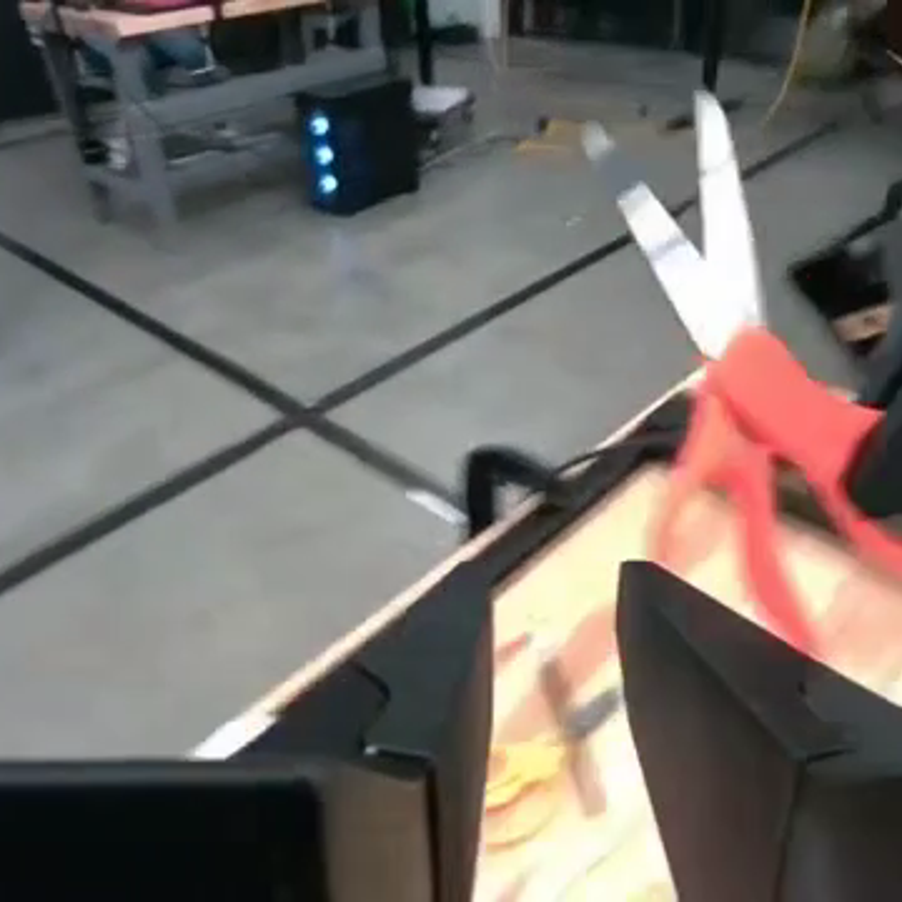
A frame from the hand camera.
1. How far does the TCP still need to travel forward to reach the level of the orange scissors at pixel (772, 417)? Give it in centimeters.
~7.3 cm
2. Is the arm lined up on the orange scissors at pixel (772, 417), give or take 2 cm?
no
